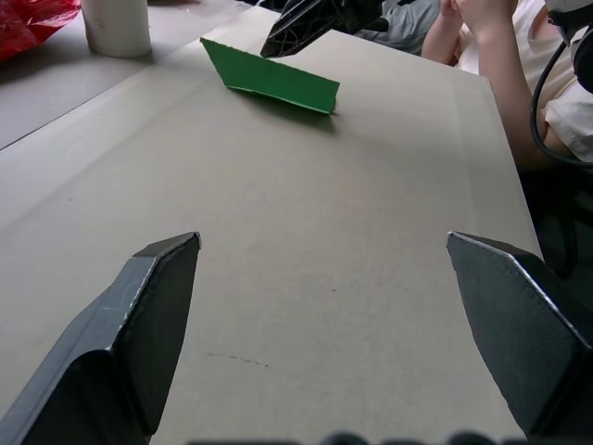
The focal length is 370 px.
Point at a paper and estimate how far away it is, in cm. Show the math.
Pixel: (246, 71)
Endpoints: (212, 61), (335, 101)
Size in the image = sqrt((335 - 212)**2 + (101 - 61)**2) = 129 px
Real size ~ 12.7 cm
Depth = focal length * real size / size in the image = 370 * 12.7 / 129 = 36.4 cm
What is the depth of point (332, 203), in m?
0.276
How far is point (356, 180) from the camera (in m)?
0.303
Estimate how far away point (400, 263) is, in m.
0.246
